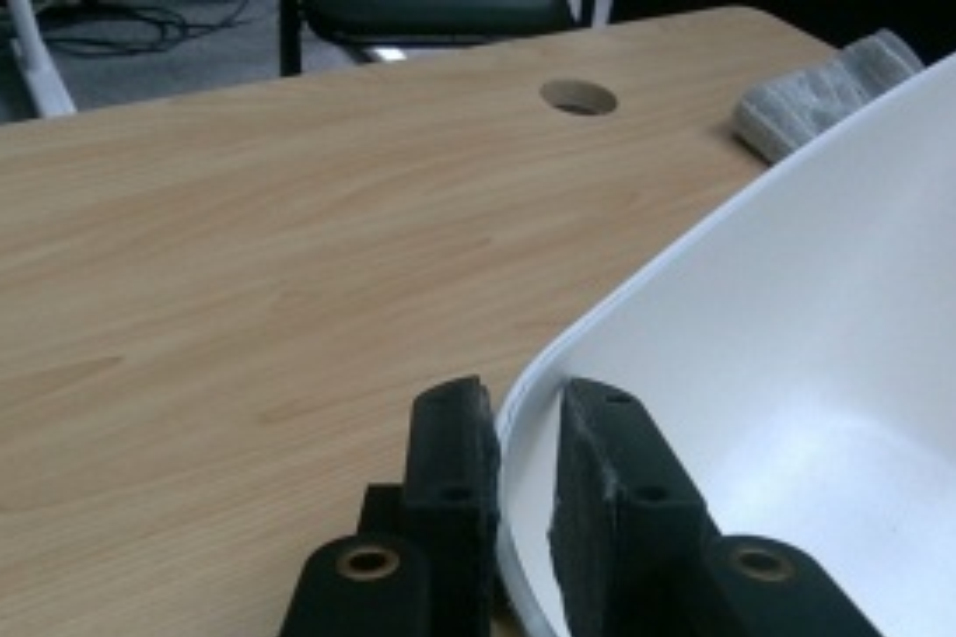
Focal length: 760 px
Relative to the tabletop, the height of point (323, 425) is 0 centimeters.
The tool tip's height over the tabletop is 13 centimeters.
